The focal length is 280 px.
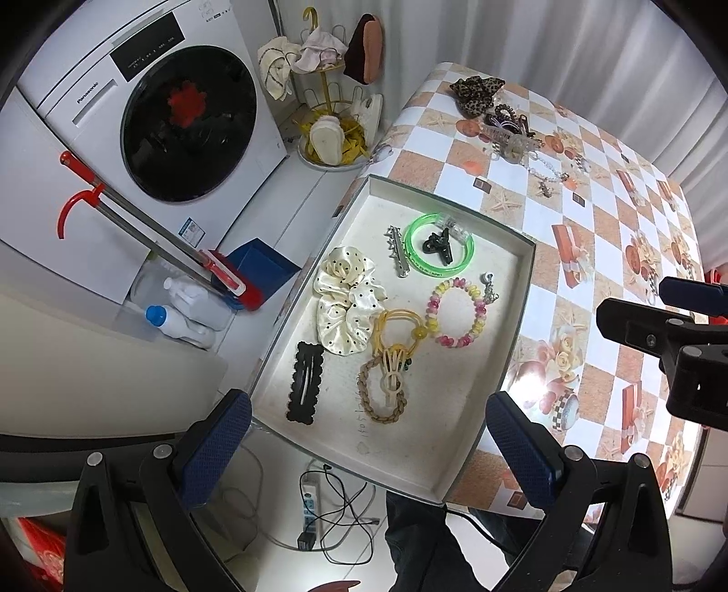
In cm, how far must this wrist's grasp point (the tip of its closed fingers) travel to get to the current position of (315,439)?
16.3

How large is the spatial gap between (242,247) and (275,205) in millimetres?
228

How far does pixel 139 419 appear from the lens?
49.7 cm

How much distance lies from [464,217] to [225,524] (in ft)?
3.714

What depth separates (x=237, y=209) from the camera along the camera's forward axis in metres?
0.935

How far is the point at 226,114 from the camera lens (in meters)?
0.629

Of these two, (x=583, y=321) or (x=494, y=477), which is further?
(x=583, y=321)

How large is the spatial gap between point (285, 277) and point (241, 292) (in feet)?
0.675

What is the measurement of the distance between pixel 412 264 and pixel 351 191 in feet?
0.462

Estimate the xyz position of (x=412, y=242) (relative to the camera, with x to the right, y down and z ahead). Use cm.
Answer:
(5.1, -7.7, 30.7)

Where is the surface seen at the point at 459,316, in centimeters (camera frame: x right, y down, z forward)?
(9.6, 0.6, 28.2)

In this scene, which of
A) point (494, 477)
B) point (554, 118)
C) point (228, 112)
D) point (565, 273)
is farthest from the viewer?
point (228, 112)

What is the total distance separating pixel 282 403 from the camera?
0.879 feet

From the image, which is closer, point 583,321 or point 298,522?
point 583,321

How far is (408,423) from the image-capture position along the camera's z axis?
256 millimetres

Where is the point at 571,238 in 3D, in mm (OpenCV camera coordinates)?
(285, -102, 307)

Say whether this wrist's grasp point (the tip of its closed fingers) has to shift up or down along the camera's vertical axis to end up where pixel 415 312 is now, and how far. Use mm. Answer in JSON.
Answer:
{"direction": "up", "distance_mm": 34}

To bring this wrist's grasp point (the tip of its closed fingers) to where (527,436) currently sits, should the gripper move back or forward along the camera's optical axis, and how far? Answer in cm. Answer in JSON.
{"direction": "back", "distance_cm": 5.7}

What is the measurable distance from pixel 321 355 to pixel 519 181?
0.359 m

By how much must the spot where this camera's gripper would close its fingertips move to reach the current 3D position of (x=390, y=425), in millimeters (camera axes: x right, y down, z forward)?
(23, 76, 126)

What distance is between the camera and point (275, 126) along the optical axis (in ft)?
2.854

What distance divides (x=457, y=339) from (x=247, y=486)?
869 millimetres

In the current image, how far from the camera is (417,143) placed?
0.355m

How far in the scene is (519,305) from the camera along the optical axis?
0.261 m

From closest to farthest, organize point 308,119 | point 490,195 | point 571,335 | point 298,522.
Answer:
1. point 571,335
2. point 490,195
3. point 298,522
4. point 308,119

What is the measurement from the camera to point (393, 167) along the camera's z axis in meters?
0.342

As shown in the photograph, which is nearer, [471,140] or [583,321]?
[583,321]
